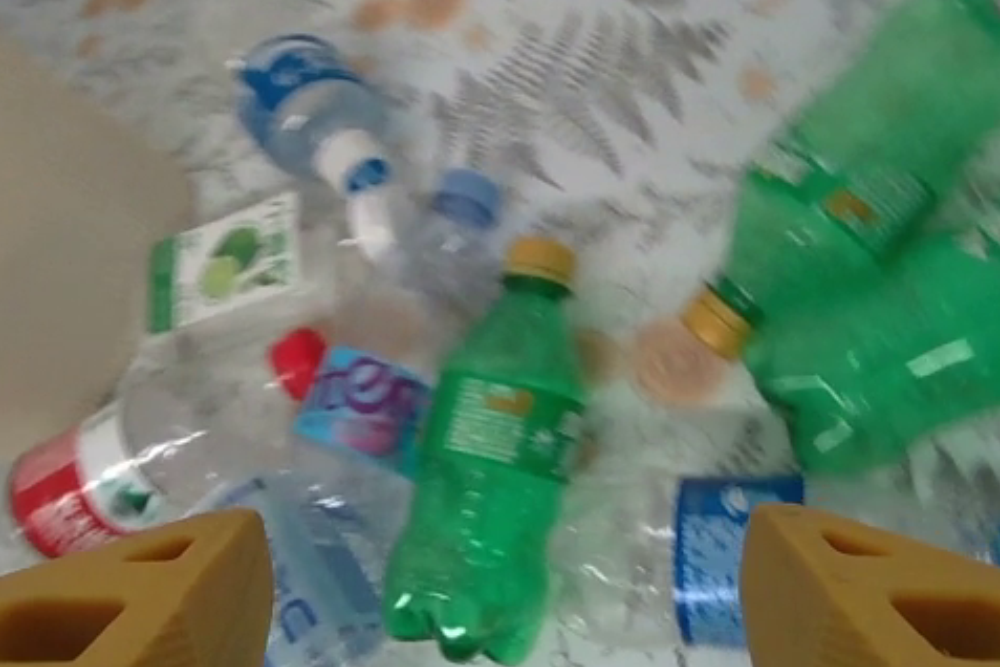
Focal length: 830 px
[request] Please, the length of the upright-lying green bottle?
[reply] 16.0 cm
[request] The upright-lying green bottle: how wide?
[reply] 5.6 cm
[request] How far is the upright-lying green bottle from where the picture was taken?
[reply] 29.8 cm
